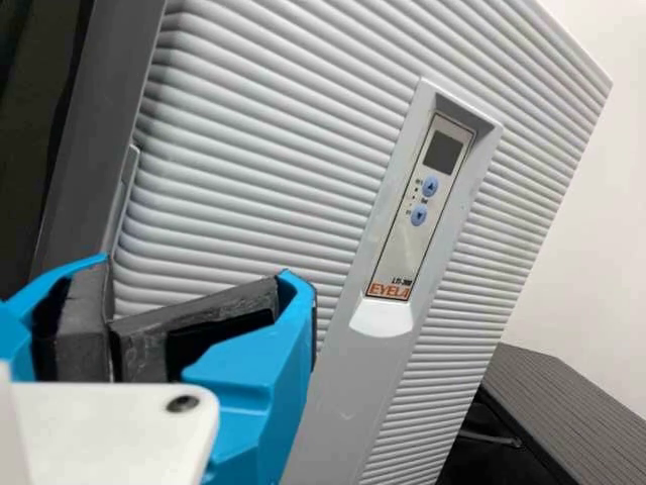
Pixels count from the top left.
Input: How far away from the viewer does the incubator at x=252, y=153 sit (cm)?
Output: 20.4 centimetres.
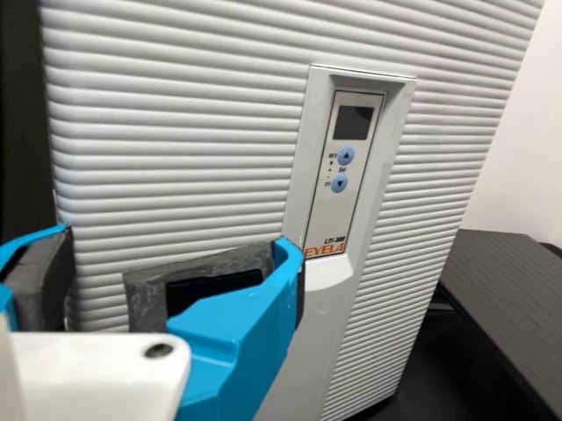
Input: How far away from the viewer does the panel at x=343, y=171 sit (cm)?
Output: 24.9 centimetres.
